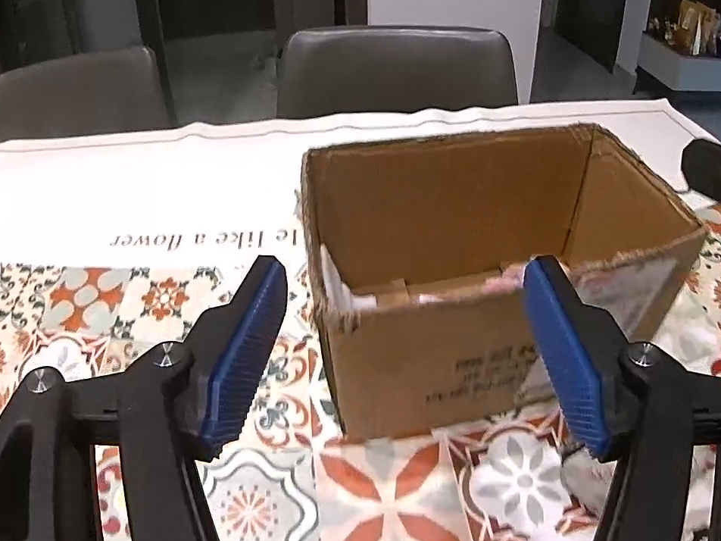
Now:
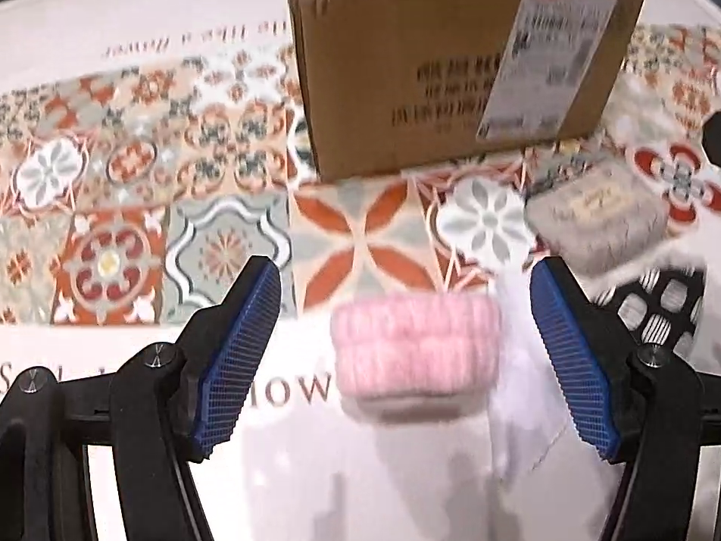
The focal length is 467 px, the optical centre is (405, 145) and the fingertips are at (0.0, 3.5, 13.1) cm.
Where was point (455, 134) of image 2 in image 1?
[492, 400]
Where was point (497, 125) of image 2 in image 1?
[536, 389]
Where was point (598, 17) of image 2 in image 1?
[654, 282]
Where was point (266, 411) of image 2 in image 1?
out of view
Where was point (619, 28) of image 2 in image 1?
[673, 283]
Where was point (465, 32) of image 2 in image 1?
[510, 328]
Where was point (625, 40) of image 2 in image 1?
[676, 291]
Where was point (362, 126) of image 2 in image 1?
[393, 407]
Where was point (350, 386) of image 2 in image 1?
out of view
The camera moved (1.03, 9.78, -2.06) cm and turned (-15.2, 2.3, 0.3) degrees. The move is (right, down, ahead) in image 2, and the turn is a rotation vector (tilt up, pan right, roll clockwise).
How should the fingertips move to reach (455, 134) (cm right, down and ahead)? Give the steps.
Same point in image 1: (492, 400)
Lens distortion: too large to triangulate
Estimated depth ≈ 32.5 cm
Right of the camera = (x − centre x) × depth ÷ focal length = (455 − 405) × 32.5 ÷ 467 = 3.5 cm
Down from the camera = (y − centre y) × depth ÷ focal length = (134 − 145) × 32.5 ÷ 467 = -0.8 cm
Offset = (right, down, depth) − fingertips = (3.5, -0.8, 32.5) − (0.0, 3.5, 13.1) = (3.5, -4.3, 19.4) cm
If I closed now, would that point be between the fingertips? no
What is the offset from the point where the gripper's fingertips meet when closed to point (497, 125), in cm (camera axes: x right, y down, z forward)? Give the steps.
Same point in image 1: (536, 389)
Lens distortion: too large to triangulate
Estimated depth ≈ 32.9 cm
Right of the camera = (x − centre x) × depth ÷ focal length = (497 − 405) × 32.9 ÷ 467 = 6.5 cm
Down from the camera = (y − centre y) × depth ÷ focal length = (125 − 145) × 32.9 ÷ 467 = -1.4 cm
Offset = (right, down, depth) − fingertips = (6.5, -1.4, 32.9) − (0.0, 3.5, 13.1) = (6.5, -4.9, 19.8) cm
If I closed now, would that point be between the fingertips? no
